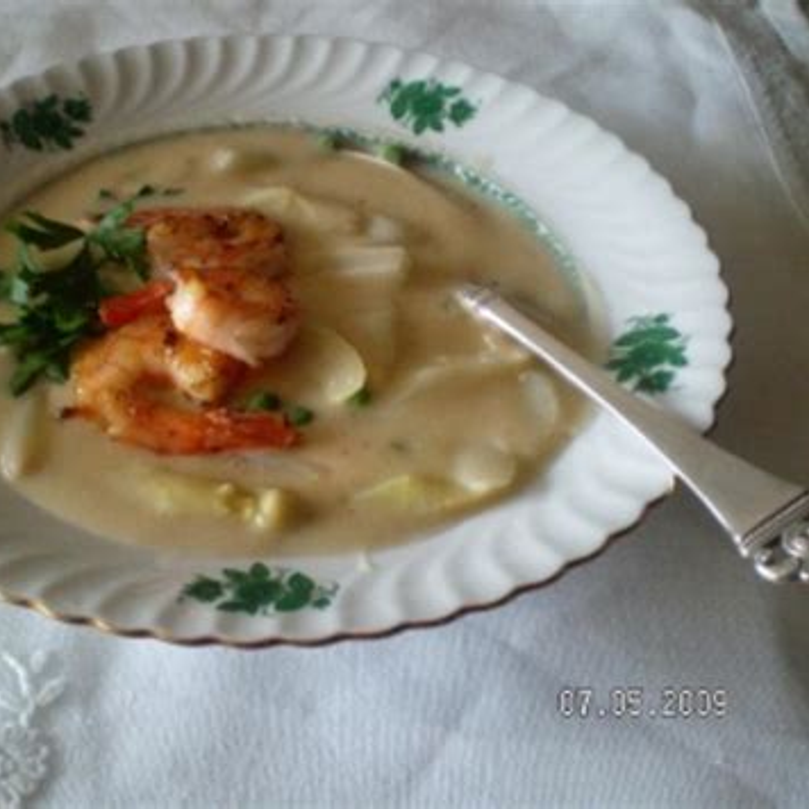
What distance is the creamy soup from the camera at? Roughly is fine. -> Looks like 471 millimetres.
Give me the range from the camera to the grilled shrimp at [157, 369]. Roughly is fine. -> The camera is 471 millimetres from the grilled shrimp at [157, 369].
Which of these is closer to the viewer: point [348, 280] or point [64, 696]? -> It's point [64, 696].
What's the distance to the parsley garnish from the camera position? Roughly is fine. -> The camera is 492 millimetres from the parsley garnish.
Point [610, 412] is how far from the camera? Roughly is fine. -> Close to 452 millimetres.
